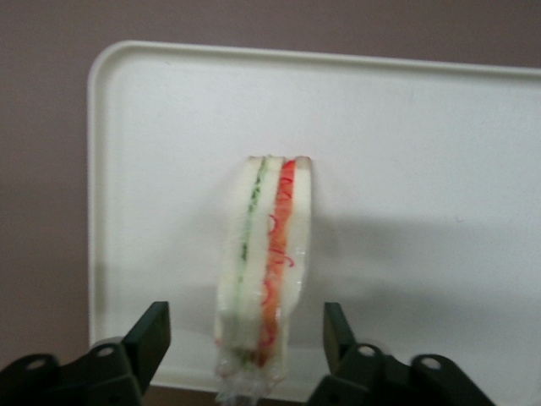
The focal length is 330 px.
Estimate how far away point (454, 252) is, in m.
0.247
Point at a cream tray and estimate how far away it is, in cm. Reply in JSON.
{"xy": [422, 169], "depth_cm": 23.9}
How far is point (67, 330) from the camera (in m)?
0.276
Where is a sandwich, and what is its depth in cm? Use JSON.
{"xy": [266, 254], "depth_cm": 18.6}
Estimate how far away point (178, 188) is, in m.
0.251
